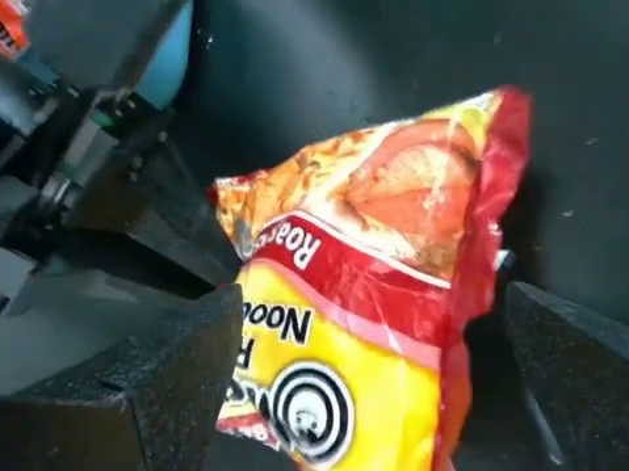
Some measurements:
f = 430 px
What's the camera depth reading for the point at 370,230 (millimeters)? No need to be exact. 117 millimetres from the camera.
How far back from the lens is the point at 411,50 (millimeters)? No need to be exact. Roughly 174 millimetres.
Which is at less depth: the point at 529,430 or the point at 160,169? The point at 529,430, it seems.
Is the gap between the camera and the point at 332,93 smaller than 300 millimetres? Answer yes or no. Yes
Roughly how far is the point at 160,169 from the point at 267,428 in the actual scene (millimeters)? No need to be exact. It comes to 109 millimetres.
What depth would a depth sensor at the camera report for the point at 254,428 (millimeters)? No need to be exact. Roughly 126 millimetres.
